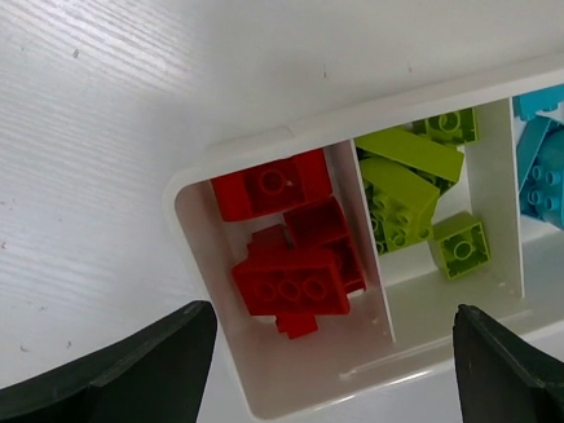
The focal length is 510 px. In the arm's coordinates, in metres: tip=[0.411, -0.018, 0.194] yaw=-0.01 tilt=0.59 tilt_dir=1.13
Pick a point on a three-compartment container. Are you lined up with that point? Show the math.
Three-compartment container: pixel (546, 278)
Spot straight below the gripper: (270, 209)
Gap right in the image ≈ 0.177 m
Gap up in the image ≈ -0.057 m
Image right, in the arm's axes = (cos(yaw), sin(yaw)) = (cos(-0.01), sin(-0.01)) = (1.000, -0.010)
Image up, in the arm's axes = (-sin(yaw), cos(yaw)) = (0.010, 1.000)
Move = gap right × image right + gap up × image up = 0.177 × (1.000, -0.010) + (-0.057) × (0.010, 1.000) = (0.176, -0.059) m
Target = tip + move = (0.411, -0.018) + (0.176, -0.059) = (0.587, -0.077) m
Distance to move = √(0.176² + (-0.059)²) = 0.186 m
Lined up (within 0.02 m)? 0.186 ≥ 0.02, so no
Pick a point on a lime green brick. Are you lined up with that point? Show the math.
Lime green brick: pixel (459, 241)
Spot straight below the gripper: (270, 209)
Gap right in the image ≈ 0.124 m
Gap up in the image ≈ -0.035 m
Image right, in the arm's axes = (cos(yaw), sin(yaw)) = (cos(-0.01), sin(-0.01)) = (1.000, -0.010)
Image up, in the arm's axes = (-sin(yaw), cos(yaw)) = (0.010, 1.000)
Move = gap right × image right + gap up × image up = 0.124 × (1.000, -0.010) + (-0.035) × (0.010, 1.000) = (0.124, -0.036) m
Target = tip + move = (0.411, -0.018) + (0.124, -0.036) = (0.535, -0.054) m
Distance to move = √(0.124² + (-0.036)²) = 0.129 m
Lined up (within 0.02 m)? 0.129 ≥ 0.02, so no
